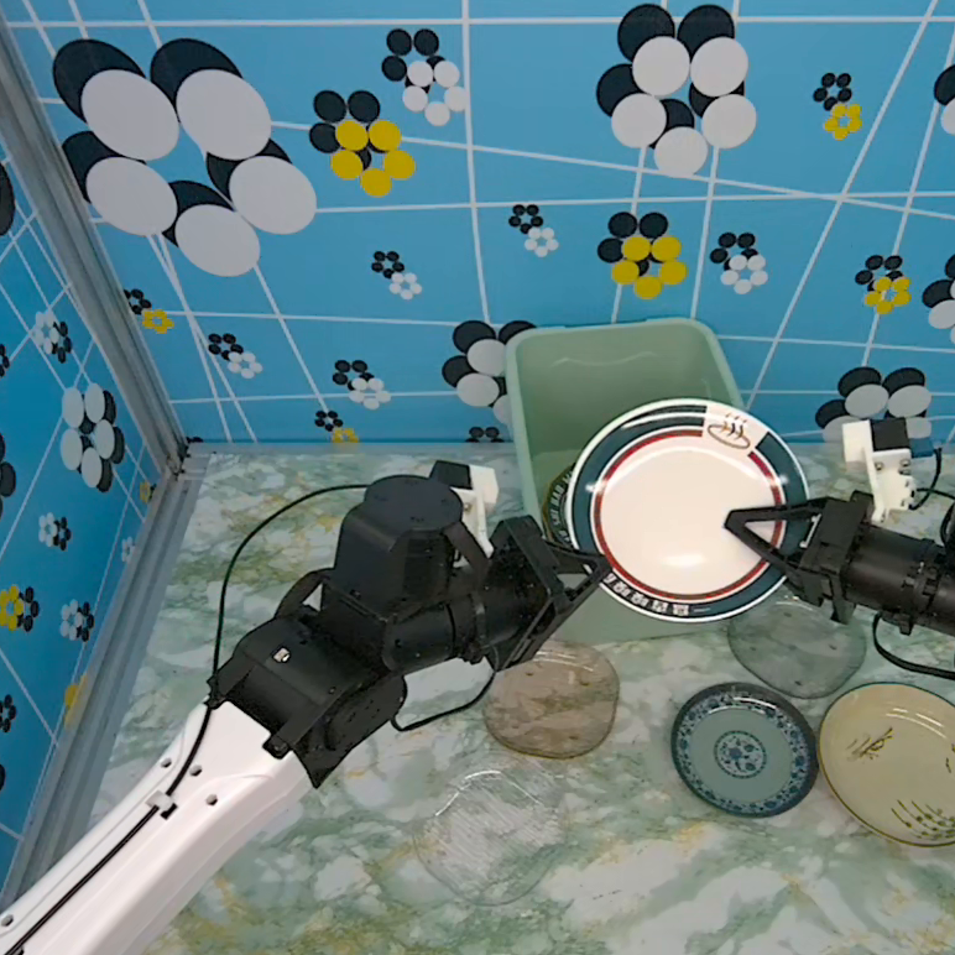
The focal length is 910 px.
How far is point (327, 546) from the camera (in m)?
1.124
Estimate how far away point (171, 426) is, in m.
1.224
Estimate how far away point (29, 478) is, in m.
0.962
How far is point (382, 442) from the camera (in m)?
1.243
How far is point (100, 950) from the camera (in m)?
0.416
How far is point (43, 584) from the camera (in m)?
0.955
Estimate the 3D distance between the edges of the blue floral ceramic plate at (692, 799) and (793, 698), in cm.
15.9
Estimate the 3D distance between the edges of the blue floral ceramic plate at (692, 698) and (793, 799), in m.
0.143
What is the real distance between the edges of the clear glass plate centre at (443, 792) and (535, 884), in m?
0.126
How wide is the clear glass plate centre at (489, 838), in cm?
13.1
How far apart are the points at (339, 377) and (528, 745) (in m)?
0.546
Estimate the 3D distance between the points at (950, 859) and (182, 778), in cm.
73.2
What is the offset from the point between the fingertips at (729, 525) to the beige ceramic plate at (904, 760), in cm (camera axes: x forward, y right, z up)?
24.7, 23.0, -24.1
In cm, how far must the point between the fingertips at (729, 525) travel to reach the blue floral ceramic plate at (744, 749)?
35.4
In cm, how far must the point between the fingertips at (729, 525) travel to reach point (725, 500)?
2.1
